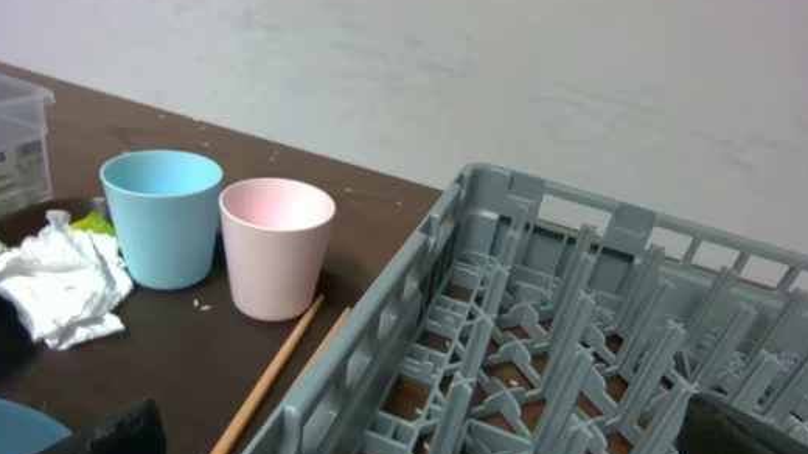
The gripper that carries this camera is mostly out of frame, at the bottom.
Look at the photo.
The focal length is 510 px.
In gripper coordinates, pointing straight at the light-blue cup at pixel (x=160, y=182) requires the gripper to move down.
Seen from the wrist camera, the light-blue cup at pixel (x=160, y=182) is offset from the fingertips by 20 cm left.
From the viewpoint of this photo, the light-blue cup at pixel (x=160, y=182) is 37 cm away.
